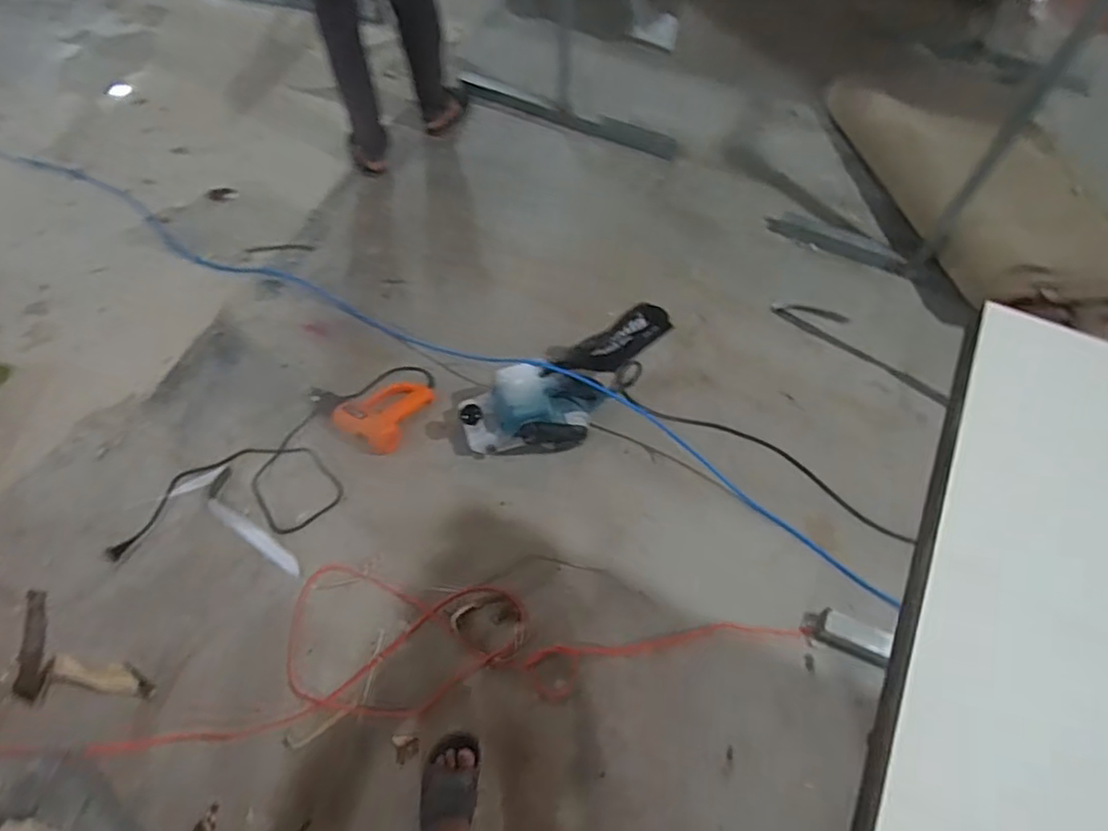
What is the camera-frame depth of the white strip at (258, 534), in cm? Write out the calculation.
Opposite edges: (209, 499), (300, 573)
Physical size across the line of sight ≈ 26.0 cm
Size in pixels = √((300 − 209)² + (573 − 499)²) = 117 px
Focal length ≈ 640 px
Depth = focal length × physical size ÷ size in pixels = 640 × 26.0 ÷ 117 = 142.2 cm
